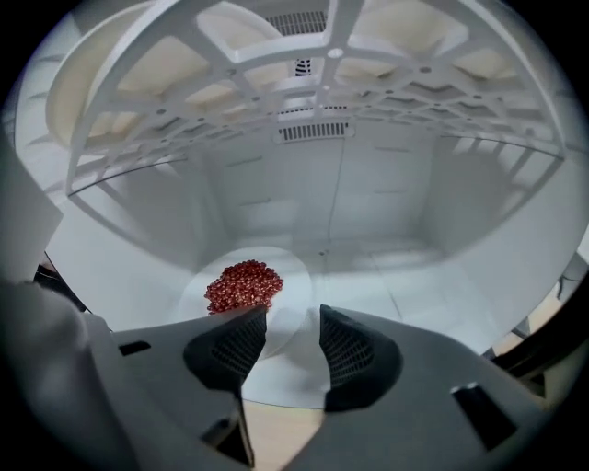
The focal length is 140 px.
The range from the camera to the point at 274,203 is 20.0 cm.
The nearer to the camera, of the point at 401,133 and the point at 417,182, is the point at 401,133.
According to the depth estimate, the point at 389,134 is 13.4 cm from the camera.
